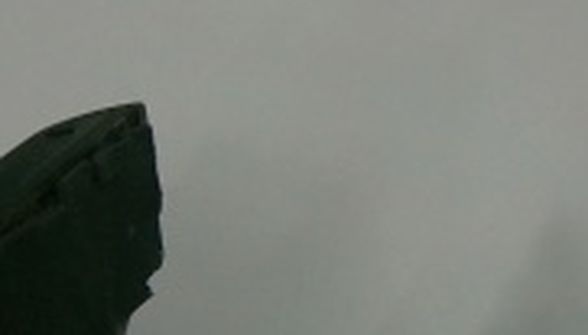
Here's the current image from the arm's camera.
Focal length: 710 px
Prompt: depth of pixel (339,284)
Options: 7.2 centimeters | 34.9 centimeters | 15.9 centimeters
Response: 15.9 centimeters

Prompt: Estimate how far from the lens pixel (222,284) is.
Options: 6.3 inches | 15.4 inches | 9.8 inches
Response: 6.3 inches

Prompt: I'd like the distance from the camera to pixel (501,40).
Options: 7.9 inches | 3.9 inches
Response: 7.9 inches

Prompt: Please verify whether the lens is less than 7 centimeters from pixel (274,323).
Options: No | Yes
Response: No

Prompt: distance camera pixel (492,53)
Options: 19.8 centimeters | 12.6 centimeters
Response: 19.8 centimeters

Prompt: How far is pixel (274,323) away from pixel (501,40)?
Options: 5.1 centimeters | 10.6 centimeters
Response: 10.6 centimeters

